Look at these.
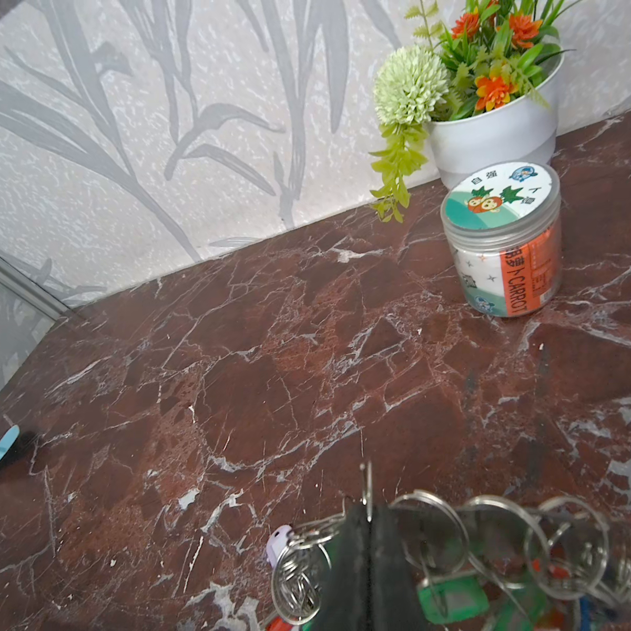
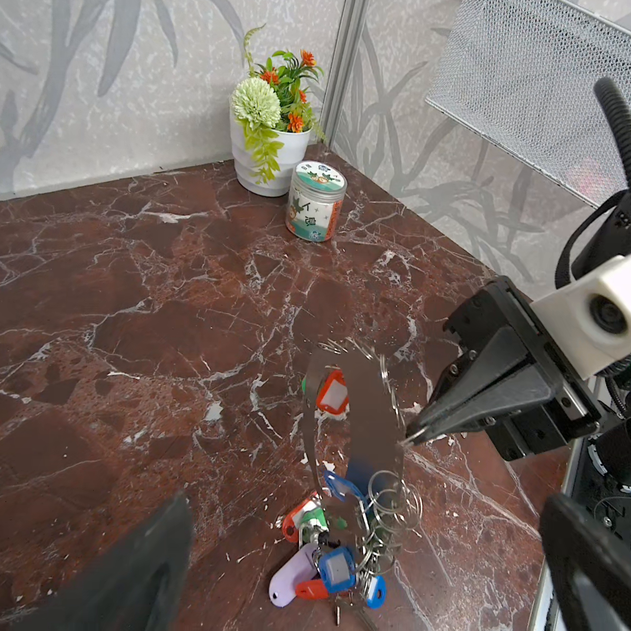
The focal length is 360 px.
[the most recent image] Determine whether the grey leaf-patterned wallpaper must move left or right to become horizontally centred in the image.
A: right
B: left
A: right
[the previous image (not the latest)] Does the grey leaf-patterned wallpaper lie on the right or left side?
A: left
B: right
A: left
